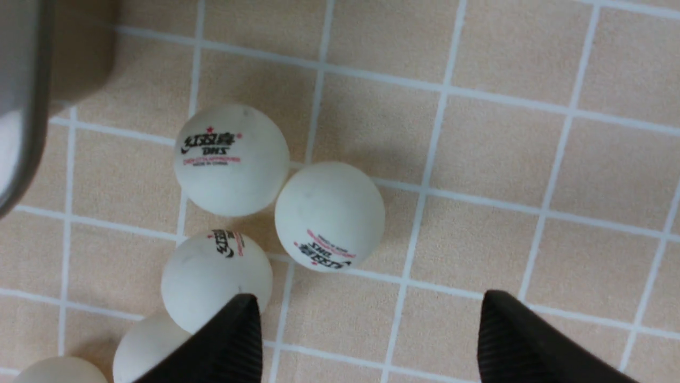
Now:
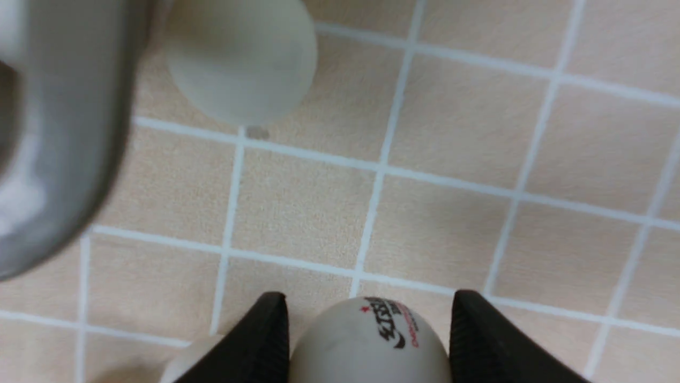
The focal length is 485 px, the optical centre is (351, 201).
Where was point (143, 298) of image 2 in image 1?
[113, 279]
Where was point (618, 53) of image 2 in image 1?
[503, 67]
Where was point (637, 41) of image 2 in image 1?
[519, 56]
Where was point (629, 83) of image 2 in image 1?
[516, 93]
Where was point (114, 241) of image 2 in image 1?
[89, 229]
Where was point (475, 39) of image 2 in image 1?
[379, 59]
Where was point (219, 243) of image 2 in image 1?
[174, 232]
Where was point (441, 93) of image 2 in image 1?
[354, 104]
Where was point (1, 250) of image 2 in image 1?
out of view
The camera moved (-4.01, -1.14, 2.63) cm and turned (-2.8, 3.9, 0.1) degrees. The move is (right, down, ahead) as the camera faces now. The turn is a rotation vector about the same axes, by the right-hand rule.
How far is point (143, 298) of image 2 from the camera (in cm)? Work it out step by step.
In image 1: (113, 279)
Lens distortion: small
Corrected for the turn = (113, 279) rotated by (2.8, -3.9, -0.1) degrees = (72, 258)
Parallax in x = 72 - 143 = -71 px
Pixels from centre = 72 - 351 = -279 px
Depth = (focal length · move right - pixels from centre · move ahead) / parallax = (485 · (-4.01) - (-279) · 2.63) / (-71) = (-1944.85 - (-733.77)) / (-71) = -1211.08 / (-71) = 17.1 cm
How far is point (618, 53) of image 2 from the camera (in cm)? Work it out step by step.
In image 1: (503, 67)
Lens distortion: small
Corrected for the turn = (503, 67) rotated by (2.8, -3.9, -0.1) degrees = (469, 44)
Parallax in x = 469 - 618 = -149 px
Pixels from centre = 469 - 351 = 118 px
Depth = (focal length · move right - pixels from centre · move ahead) / parallax = (485 · (-4.01) - 118 · 2.63) / (-149) = (-1944.85 - 310.34) / (-149) = -2255.19 / (-149) = 15.1 cm
